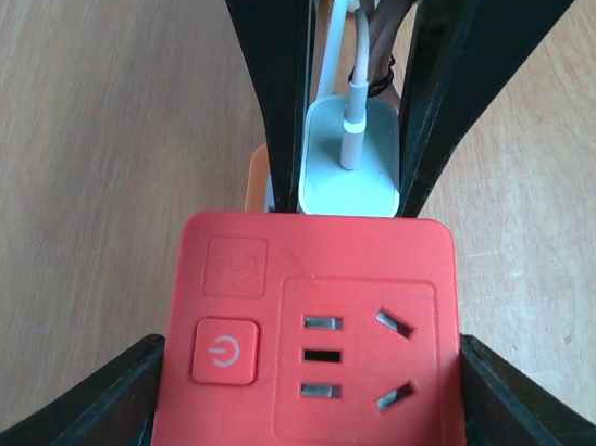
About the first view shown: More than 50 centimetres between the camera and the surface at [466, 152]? No
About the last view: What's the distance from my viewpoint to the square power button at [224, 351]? 8.1 centimetres
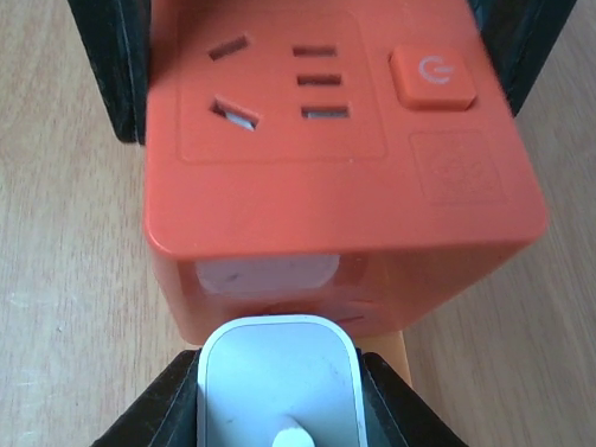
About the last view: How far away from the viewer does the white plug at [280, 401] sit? 7.6 centimetres
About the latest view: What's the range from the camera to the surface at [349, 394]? 7.8 centimetres
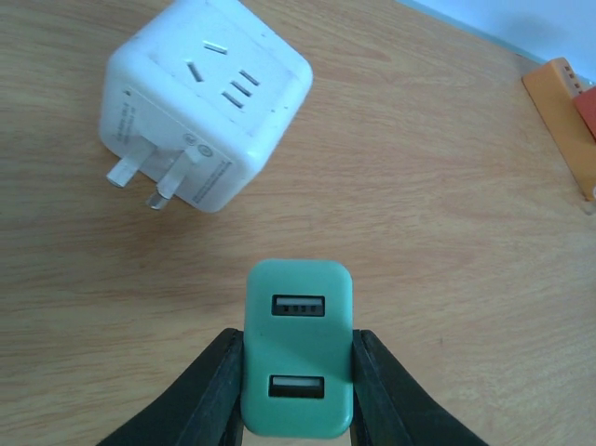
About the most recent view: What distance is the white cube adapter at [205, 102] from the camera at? 11.3 centimetres
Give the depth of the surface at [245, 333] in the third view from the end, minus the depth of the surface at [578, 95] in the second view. -12.6 centimetres
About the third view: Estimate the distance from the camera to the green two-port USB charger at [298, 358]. 8.3 centimetres
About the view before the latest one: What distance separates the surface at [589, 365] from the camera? 15.9 centimetres
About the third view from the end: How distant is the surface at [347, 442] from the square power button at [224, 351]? 2.8 centimetres
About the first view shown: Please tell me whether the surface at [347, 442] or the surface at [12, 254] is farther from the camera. The surface at [12, 254]
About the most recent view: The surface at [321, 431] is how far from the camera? 8.0 centimetres
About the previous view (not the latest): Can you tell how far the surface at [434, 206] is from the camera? 6.7 centimetres
